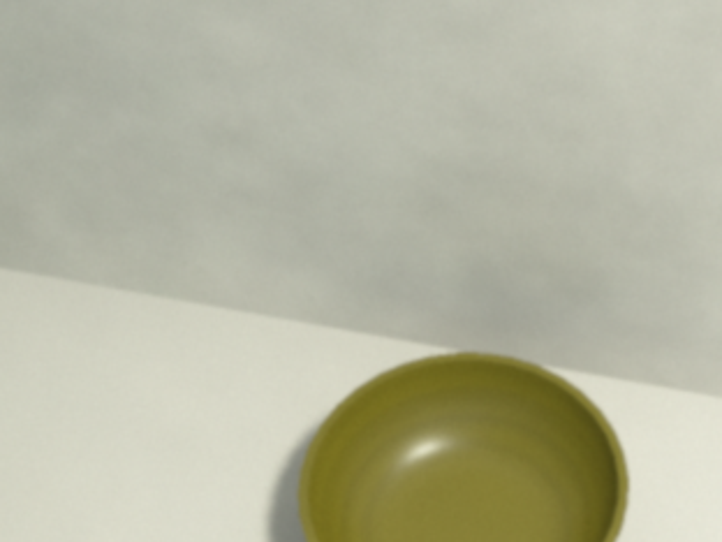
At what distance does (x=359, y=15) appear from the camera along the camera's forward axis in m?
0.689

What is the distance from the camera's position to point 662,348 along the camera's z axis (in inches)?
30.25

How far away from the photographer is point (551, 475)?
2.491 ft

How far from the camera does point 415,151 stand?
728 mm

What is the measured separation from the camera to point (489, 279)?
76.6cm

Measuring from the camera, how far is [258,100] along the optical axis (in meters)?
0.731

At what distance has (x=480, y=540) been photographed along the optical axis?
0.750 m

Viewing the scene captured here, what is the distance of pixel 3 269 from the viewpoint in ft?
2.753
